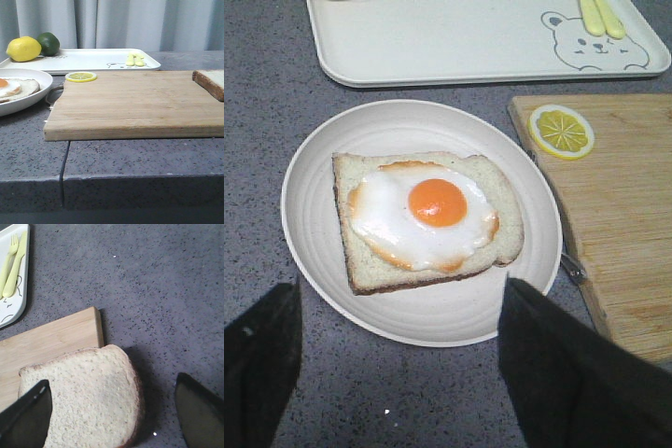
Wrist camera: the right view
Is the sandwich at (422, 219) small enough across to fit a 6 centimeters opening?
No
